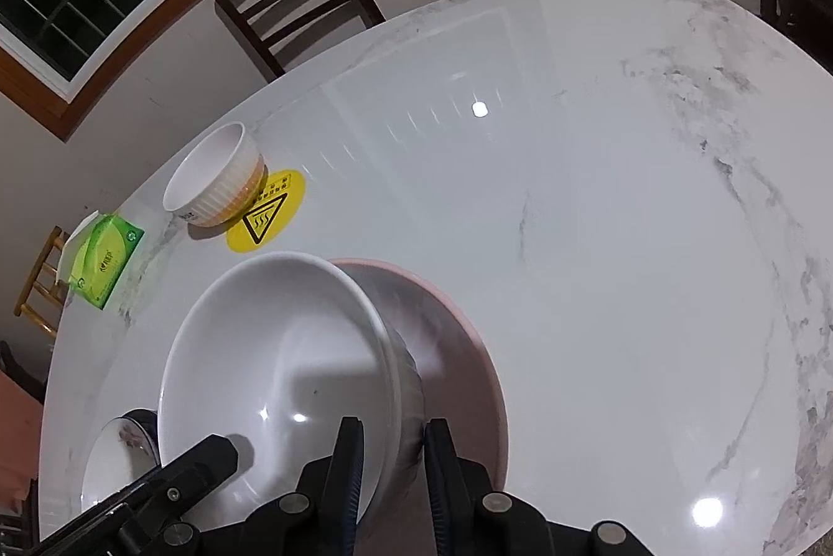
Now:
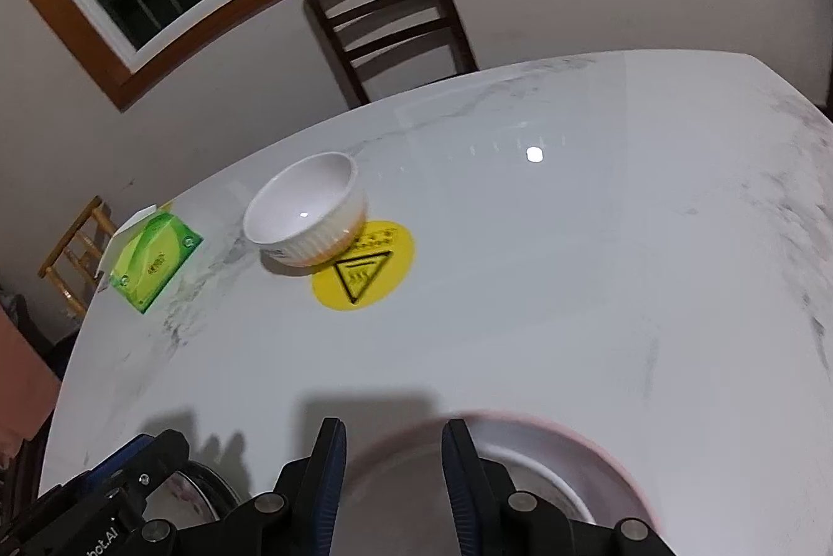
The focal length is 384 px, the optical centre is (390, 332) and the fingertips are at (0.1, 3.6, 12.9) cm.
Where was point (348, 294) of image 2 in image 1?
[254, 237]
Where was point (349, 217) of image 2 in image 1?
[244, 172]
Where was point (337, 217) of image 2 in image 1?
[232, 173]
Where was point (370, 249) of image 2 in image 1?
[270, 196]
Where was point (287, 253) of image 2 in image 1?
[196, 213]
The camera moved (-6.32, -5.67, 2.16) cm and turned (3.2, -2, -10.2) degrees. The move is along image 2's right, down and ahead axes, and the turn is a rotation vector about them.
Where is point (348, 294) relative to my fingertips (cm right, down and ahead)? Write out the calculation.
Match in image 1: (254, 237)
Lens distortion: too large to triangulate
Depth: about 31.9 cm
Right of the camera = (x - centre x) * depth / focal length = (348 - 390) * 31.9 / 384 = -3.5 cm
Down from the camera = (y - centre y) * depth / focal length = (294 - 332) * 31.9 / 384 = -3.2 cm
Offset = (right, down, depth) - fingertips = (-3.5, -3.2, 31.9) - (0.1, 3.6, 12.9) = (-3.6, -6.8, 19.0) cm
Is that point where the fingertips would close? no
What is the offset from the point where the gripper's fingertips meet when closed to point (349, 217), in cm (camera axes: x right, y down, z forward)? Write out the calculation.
Match in image 1: (244, 172)
Lens distortion: too large to triangulate
Depth: about 30.2 cm
Right of the camera: about -3.3 cm
Down from the camera: about -9.4 cm
Offset = (right, down, depth) - fingertips = (-3.3, -9.4, 30.2) - (0.1, 3.6, 12.9) = (-3.4, -13.0, 17.3) cm
Is that point where the fingertips would close? no
